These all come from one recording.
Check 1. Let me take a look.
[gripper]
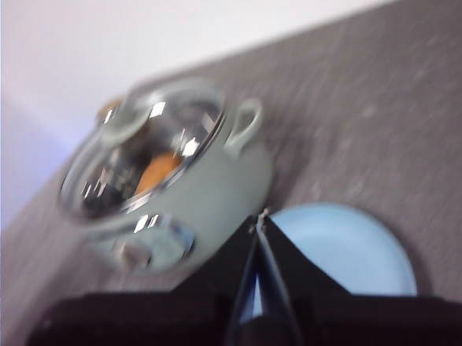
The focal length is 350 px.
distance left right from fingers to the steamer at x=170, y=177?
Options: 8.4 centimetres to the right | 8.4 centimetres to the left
8.4 centimetres to the left

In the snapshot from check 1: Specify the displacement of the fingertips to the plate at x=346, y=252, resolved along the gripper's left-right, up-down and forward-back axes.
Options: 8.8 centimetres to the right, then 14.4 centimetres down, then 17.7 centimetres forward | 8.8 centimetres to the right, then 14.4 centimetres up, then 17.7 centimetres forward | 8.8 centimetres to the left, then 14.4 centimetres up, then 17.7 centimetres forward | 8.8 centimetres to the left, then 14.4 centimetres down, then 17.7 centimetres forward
8.8 centimetres to the right, then 14.4 centimetres down, then 17.7 centimetres forward

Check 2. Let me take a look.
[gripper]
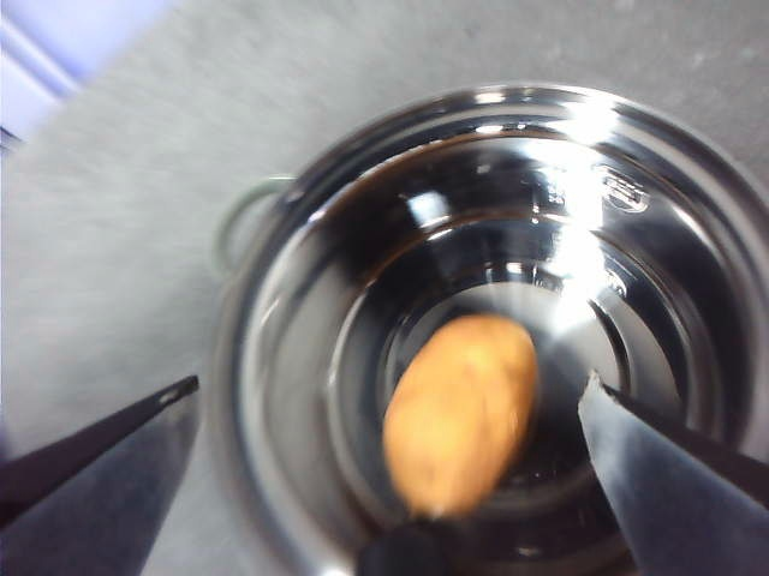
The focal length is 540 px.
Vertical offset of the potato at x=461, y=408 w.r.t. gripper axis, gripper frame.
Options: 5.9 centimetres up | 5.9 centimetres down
5.9 centimetres down

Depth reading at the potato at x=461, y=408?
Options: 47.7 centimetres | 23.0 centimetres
23.0 centimetres

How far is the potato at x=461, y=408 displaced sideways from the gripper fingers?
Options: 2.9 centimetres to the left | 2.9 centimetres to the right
2.9 centimetres to the right

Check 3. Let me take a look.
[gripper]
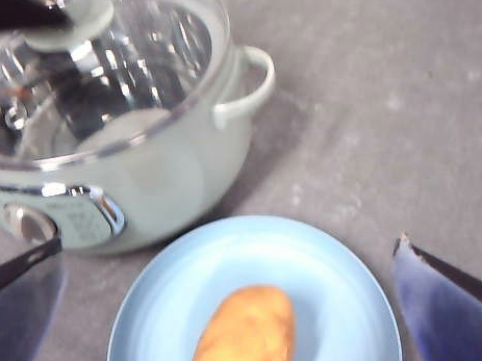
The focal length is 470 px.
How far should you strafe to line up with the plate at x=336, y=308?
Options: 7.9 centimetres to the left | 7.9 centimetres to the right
7.9 centimetres to the right

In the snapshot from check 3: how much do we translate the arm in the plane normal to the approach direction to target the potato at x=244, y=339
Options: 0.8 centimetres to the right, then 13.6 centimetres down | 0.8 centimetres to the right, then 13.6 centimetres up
0.8 centimetres to the right, then 13.6 centimetres down

